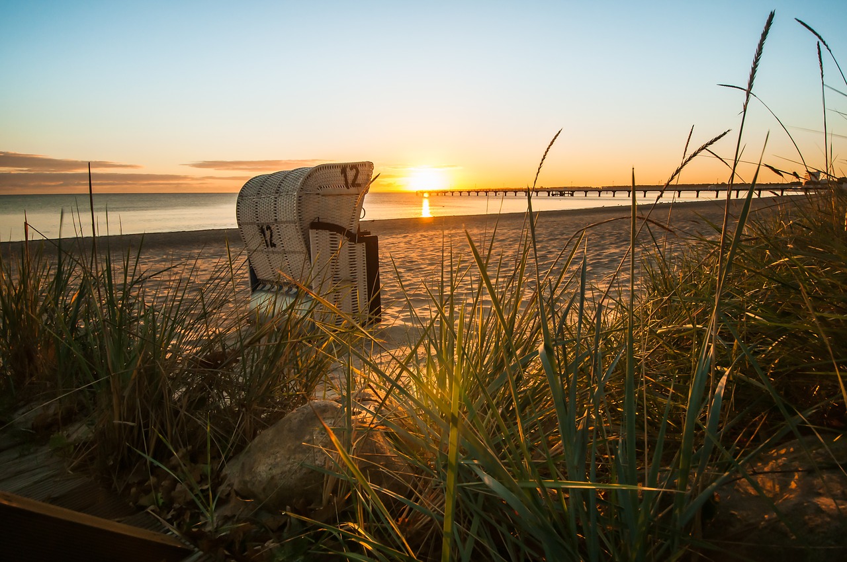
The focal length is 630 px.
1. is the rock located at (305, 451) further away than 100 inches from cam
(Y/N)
N
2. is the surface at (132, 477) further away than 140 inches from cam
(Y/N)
N
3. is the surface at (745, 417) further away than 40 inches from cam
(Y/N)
Y
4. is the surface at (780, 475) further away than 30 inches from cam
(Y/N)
Y
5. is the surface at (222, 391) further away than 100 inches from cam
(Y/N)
N
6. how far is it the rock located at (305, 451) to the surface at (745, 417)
128.9 centimeters
